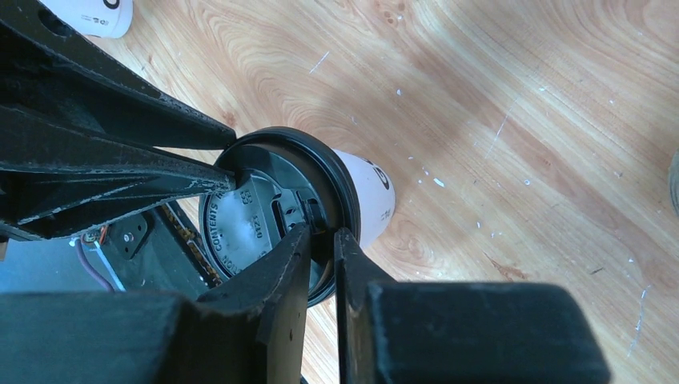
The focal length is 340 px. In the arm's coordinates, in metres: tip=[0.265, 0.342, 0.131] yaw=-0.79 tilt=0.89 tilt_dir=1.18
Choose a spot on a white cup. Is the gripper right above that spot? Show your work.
White cup: pixel (100, 18)
Spot straight below the gripper: (367, 214)
Error right in the picture ≈ -0.299 m
Error up in the picture ≈ 0.178 m
Picture right, in the arm's axes = (cos(yaw), sin(yaw)) = (cos(-0.79), sin(-0.79)) = (0.704, -0.710)
Picture up, in the arm's axes = (-sin(yaw), cos(yaw)) = (0.710, 0.704)
Move = error right × picture right + error up × picture up = -0.299 × (0.704, -0.710) + 0.178 × (0.710, 0.704) = (-0.084, 0.338) m
Goal = tip + move = (0.265, 0.342) + (-0.084, 0.338) = (0.181, 0.680) m
Length of the move = √((-0.084)² + 0.338²) = 0.348 m
Lined up (within 0.02 m)? 0.348 ≥ 0.02, so no
